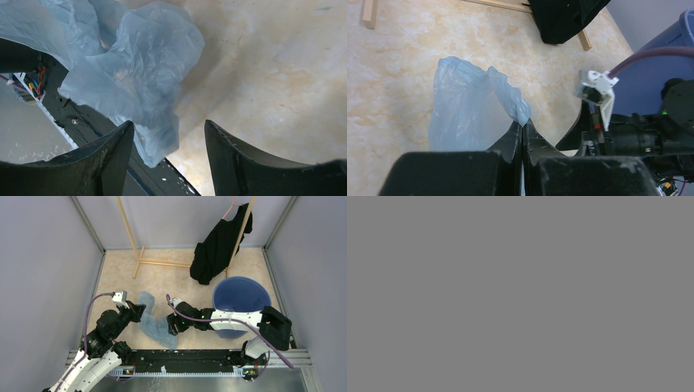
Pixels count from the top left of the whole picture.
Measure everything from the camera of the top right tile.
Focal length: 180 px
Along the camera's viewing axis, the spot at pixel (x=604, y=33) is 719 mm out.
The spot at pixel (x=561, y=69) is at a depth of 531 mm.
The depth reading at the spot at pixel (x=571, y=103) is 493 mm.
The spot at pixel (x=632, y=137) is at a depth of 227 mm.
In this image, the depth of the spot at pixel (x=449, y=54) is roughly 405 mm.
